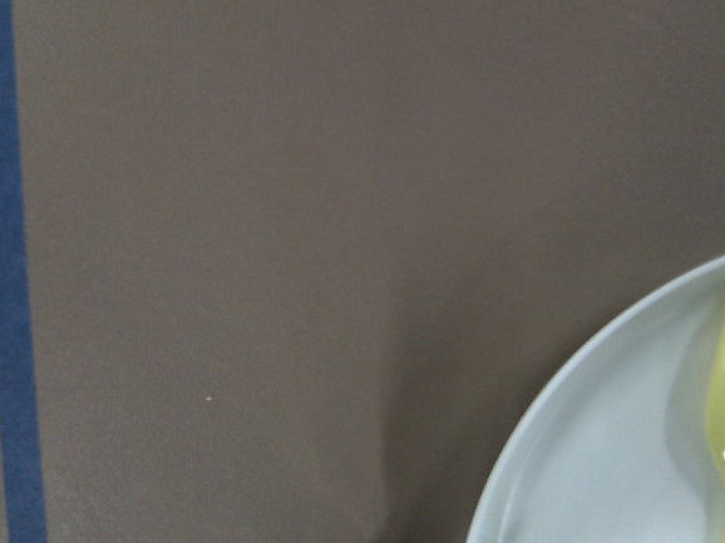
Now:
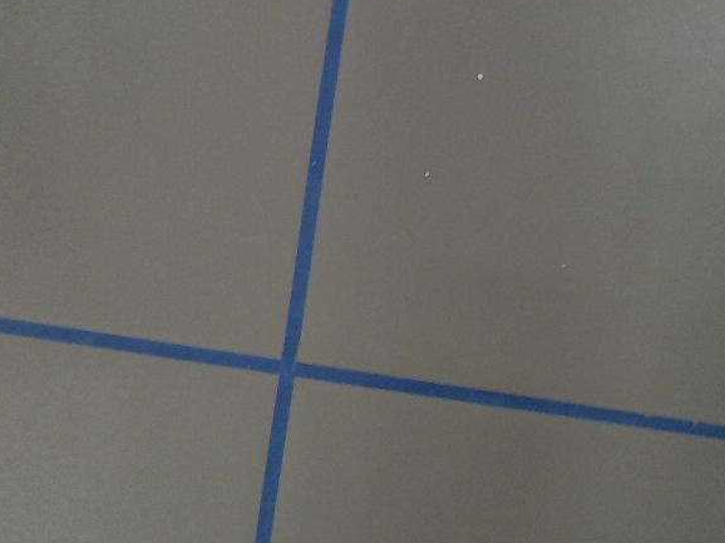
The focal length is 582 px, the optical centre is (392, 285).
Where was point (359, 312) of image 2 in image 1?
out of view
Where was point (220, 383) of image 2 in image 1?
out of view
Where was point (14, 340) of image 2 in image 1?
out of view
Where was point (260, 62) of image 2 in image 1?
out of view
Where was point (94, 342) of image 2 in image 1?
out of view
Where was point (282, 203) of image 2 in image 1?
out of view
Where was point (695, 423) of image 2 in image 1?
out of view
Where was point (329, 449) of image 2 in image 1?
[147, 96]
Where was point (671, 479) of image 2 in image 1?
out of view
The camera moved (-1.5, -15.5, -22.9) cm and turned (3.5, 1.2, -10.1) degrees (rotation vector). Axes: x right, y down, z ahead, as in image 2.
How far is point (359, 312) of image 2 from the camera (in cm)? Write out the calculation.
Same point in image 1: out of view, so can't triangulate
Estimated depth ≈ 37.4 cm
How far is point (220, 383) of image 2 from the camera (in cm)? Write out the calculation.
Same point in image 1: out of view, so can't triangulate
Estimated depth ≈ 37.2 cm
